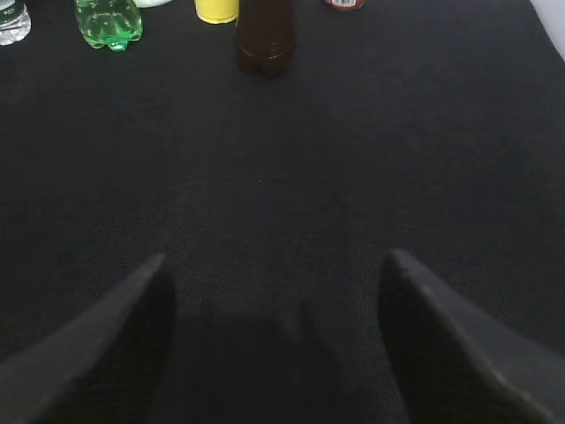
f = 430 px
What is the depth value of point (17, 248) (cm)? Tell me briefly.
Point (17, 248) is at a depth of 29.1cm.
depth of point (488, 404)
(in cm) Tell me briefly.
The distance between the lens and point (488, 404) is 7.1cm.
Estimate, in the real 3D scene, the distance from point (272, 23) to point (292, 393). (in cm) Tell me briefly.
Measured point to point, point (272, 23) and point (292, 393) are 29.3cm apart.
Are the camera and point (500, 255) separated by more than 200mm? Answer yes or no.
Yes
